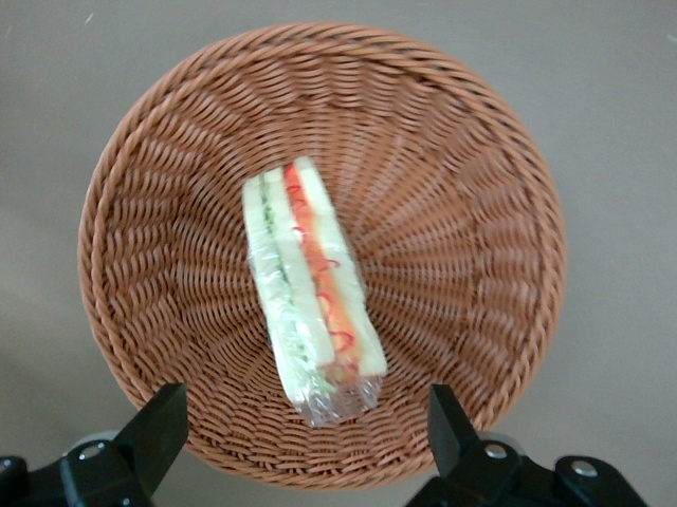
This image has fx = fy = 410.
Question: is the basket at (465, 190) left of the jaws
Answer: no

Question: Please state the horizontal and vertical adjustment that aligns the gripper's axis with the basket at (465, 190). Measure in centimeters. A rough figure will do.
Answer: right by 10 centimeters / up by 8 centimeters

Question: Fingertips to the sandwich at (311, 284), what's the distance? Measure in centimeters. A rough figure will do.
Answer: 7 centimeters

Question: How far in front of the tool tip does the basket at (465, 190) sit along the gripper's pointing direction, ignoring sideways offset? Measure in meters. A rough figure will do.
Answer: 0.12 meters

